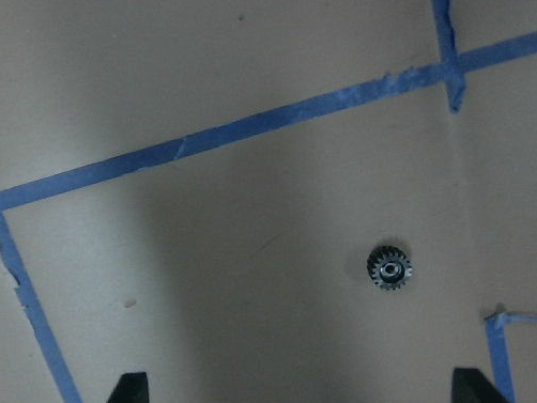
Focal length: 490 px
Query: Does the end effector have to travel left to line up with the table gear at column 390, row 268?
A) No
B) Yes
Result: A
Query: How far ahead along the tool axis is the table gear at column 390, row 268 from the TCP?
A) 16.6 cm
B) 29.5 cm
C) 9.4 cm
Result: C
